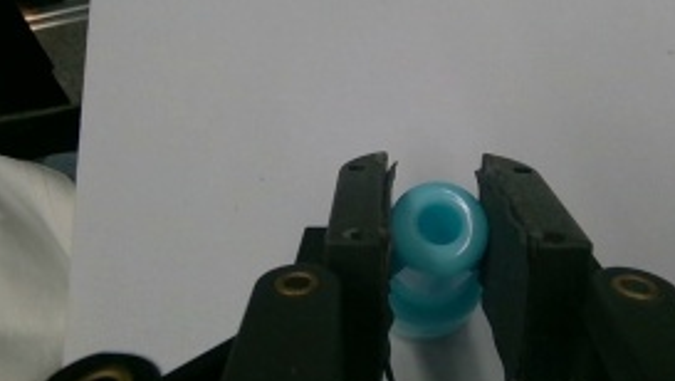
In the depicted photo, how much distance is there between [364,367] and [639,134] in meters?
0.103

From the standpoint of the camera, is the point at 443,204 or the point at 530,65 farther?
the point at 530,65

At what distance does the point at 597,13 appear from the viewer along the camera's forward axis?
0.152m

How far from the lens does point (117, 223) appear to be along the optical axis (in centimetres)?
15.0

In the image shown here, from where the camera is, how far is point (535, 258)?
69mm

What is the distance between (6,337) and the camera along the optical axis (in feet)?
0.740

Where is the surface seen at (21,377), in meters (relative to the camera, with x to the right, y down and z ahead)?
(-0.122, 0.072, 0.221)

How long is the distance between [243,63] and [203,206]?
4.8 cm

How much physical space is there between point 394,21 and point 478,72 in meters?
0.032

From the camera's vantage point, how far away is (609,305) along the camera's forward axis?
6.2 cm

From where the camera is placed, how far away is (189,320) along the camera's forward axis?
0.135m

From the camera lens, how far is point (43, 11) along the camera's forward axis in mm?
1168

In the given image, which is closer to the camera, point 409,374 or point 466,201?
point 466,201

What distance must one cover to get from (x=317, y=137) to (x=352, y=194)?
6.7 centimetres

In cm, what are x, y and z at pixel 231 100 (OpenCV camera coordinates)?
(-3.1, -2.7, 16.1)

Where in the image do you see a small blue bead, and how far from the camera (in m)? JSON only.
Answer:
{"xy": [438, 256], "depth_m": 0.084}

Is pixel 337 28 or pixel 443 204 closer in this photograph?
pixel 443 204

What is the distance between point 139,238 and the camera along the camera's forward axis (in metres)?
0.147
